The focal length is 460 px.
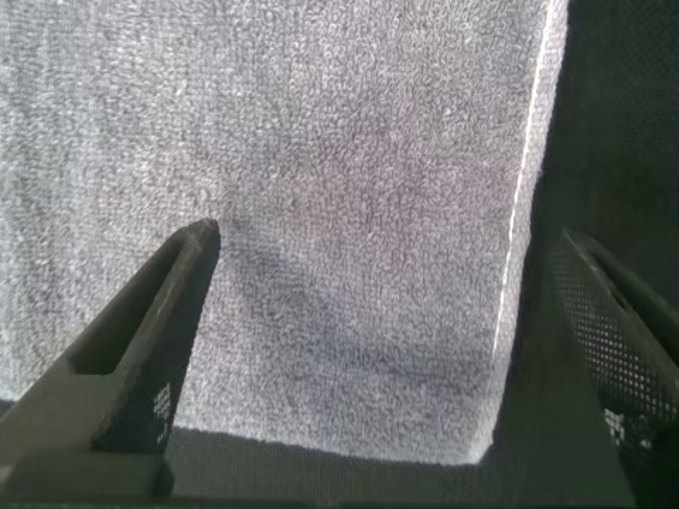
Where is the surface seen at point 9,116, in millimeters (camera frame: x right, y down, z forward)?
(-103, -43, 143)

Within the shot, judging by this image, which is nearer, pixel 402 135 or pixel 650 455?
pixel 650 455

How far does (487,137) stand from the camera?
5.32 inches

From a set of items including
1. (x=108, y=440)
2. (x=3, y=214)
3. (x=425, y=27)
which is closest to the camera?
(x=108, y=440)

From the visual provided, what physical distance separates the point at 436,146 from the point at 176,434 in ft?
0.44

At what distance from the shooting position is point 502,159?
13.6 cm

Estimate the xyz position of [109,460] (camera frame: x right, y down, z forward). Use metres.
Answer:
(-0.032, 0.029, 0.064)

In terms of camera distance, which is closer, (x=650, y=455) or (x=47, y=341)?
(x=650, y=455)

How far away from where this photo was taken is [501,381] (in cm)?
15.2

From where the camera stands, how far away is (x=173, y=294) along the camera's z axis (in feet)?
0.32

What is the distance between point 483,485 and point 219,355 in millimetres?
104

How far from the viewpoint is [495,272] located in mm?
144

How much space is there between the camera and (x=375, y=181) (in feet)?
0.47

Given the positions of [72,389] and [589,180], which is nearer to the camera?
[72,389]

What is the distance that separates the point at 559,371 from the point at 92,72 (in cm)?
17.5

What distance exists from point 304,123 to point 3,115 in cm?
9.4

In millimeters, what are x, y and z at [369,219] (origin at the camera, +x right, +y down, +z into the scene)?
(10, -11, 144)

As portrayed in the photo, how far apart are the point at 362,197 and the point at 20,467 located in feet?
0.35

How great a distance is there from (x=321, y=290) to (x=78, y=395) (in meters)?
0.09

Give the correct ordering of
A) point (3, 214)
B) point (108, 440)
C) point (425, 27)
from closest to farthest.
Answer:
1. point (108, 440)
2. point (425, 27)
3. point (3, 214)

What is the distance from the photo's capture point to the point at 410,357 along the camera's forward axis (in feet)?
0.50

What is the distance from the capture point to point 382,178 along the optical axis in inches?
5.57

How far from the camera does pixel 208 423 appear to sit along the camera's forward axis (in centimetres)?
16.4
